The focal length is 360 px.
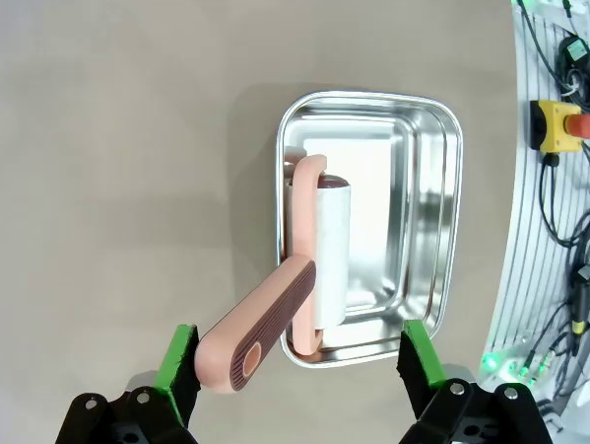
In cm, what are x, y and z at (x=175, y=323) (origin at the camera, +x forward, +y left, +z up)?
(27.1, 9.7, -8.1)

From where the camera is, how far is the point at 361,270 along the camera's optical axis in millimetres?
292

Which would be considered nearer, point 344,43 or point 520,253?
point 344,43

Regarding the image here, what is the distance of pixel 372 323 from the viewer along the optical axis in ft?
0.946

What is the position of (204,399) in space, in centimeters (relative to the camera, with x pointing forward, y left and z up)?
(29.4, 8.4, -16.2)

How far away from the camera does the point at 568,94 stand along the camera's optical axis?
1.464 ft

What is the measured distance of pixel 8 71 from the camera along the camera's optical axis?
0.195 meters

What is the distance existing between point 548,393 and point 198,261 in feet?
2.154

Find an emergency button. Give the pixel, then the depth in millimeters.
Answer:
(560, 123), 413 millimeters

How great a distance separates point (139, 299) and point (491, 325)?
55.5cm

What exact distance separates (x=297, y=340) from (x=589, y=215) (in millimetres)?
670

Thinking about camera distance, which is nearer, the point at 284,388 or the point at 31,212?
the point at 31,212

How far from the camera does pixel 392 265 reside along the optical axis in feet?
0.971

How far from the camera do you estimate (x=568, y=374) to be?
0.664m

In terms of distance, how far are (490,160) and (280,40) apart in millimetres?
213

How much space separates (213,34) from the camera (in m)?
0.226

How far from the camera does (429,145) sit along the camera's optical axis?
251 millimetres

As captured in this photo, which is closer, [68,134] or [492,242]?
[68,134]
